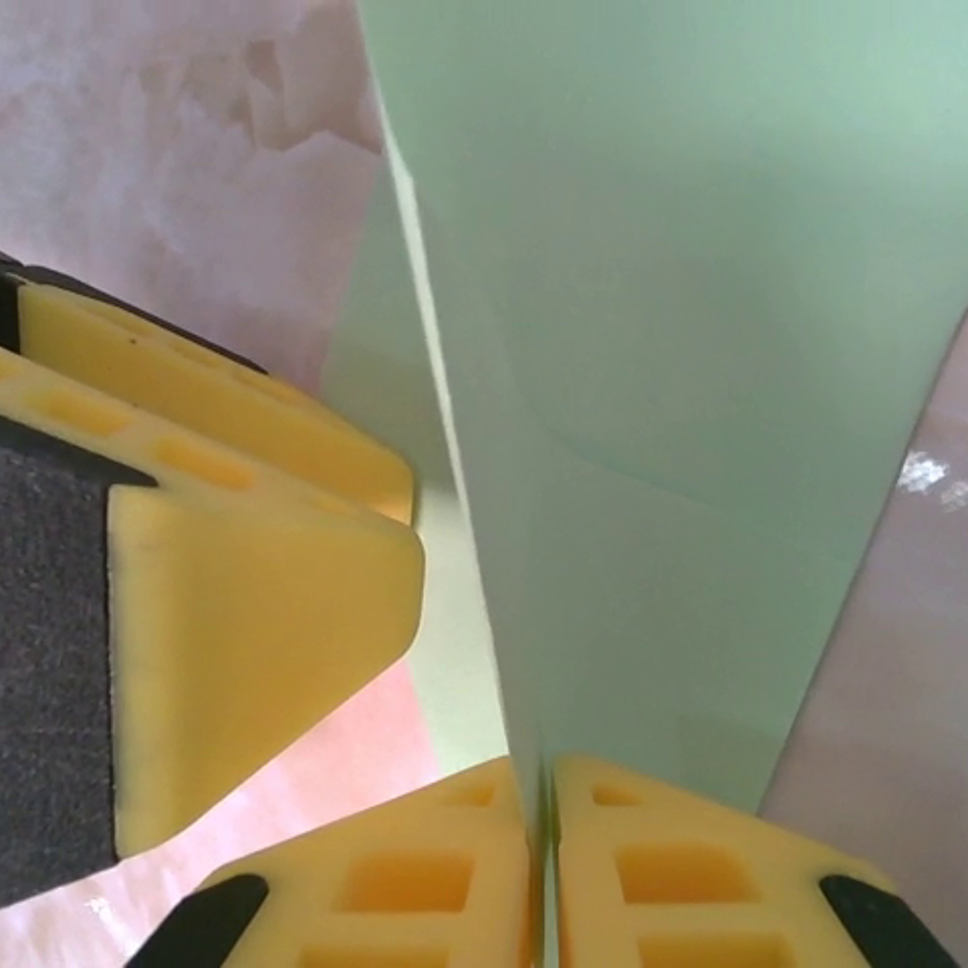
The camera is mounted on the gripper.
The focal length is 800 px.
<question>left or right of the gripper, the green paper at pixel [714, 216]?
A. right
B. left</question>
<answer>A</answer>
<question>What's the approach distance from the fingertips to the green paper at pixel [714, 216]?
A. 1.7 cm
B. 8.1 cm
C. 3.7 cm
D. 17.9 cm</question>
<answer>C</answer>
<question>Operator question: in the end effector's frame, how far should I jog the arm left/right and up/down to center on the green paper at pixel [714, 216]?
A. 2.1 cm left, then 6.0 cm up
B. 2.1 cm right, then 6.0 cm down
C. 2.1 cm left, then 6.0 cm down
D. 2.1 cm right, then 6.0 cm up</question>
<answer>D</answer>
